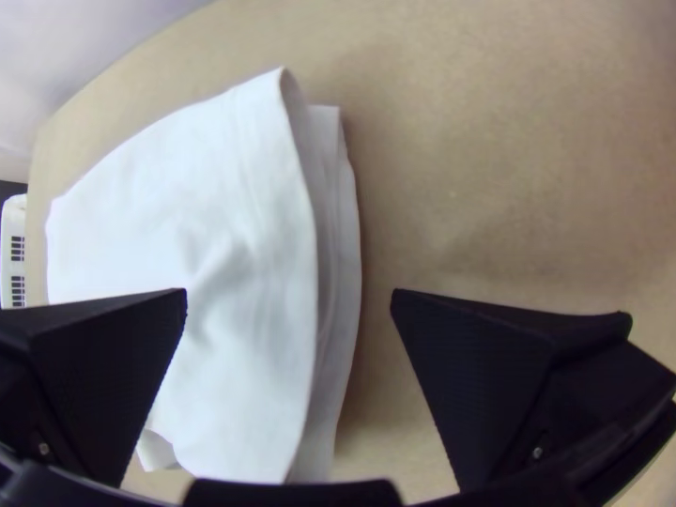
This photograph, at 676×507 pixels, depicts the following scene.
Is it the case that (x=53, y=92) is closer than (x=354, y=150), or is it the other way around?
(x=354, y=150)

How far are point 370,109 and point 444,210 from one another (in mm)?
60

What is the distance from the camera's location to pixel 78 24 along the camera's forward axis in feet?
0.706

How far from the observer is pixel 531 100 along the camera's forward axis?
11.4 cm

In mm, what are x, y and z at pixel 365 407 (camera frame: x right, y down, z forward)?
(16, 78, 149)

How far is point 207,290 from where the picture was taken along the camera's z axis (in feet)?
0.375

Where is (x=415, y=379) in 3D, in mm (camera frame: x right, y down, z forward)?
(37, 59, 140)

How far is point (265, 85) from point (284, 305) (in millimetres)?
80

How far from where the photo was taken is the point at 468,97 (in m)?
0.126

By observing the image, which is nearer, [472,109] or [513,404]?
[513,404]

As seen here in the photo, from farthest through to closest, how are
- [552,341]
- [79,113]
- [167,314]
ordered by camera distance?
[79,113], [167,314], [552,341]

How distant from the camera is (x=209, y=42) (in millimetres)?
187

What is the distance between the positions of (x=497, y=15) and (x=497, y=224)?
0.105m

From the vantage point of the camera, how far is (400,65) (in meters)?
0.137

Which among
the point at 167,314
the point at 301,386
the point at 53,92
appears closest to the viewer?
the point at 167,314

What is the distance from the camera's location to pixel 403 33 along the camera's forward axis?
0.134 meters

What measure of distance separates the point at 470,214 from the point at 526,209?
0.083ft

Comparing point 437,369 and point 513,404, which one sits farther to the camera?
point 437,369

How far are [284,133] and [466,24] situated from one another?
0.112 m

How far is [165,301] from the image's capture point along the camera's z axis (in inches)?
3.24

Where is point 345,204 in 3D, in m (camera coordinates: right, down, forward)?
(0.003, -0.021, 0.134)

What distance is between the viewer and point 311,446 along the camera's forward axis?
4.38 inches

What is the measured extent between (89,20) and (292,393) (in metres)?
0.432
